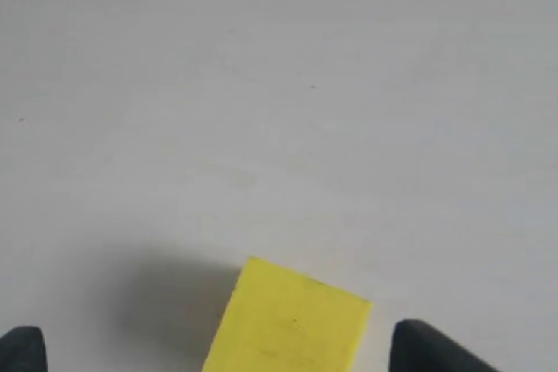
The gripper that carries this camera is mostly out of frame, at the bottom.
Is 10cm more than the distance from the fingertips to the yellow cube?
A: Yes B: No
B
